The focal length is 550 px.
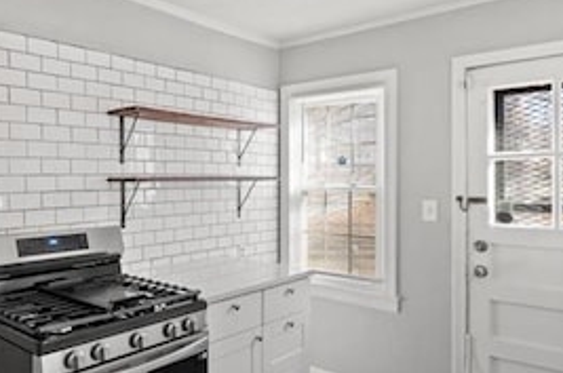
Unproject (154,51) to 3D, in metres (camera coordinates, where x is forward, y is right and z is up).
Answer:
(2.92, -0.72, 0.75)

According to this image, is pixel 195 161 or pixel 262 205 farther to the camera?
pixel 262 205

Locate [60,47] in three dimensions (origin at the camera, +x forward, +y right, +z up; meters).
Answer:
(2.39, -1.04, 0.65)

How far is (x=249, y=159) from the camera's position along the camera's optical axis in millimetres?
3689

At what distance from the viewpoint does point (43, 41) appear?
91.2 inches

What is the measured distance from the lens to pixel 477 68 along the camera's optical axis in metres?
3.17

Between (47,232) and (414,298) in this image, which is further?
(414,298)

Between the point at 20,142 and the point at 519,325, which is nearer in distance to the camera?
the point at 20,142

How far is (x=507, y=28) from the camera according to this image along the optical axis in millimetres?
3092

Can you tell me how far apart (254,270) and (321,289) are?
833 millimetres

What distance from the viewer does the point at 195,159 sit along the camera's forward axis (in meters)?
3.18

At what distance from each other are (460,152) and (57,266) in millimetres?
2219

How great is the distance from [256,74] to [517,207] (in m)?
1.75

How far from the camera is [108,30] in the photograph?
2.65m

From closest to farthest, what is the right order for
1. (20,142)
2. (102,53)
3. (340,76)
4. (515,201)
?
(20,142) → (102,53) → (515,201) → (340,76)

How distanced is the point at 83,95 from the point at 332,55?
1796 mm

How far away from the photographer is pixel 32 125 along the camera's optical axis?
7.41 feet

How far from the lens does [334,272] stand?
3.78 m

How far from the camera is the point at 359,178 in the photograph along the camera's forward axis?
145 inches

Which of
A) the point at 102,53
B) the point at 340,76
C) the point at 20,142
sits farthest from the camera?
the point at 340,76

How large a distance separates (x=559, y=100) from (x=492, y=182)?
19.9 inches

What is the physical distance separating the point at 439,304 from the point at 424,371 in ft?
1.36

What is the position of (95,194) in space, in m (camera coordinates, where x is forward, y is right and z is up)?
(2.56, -0.93, -0.04)
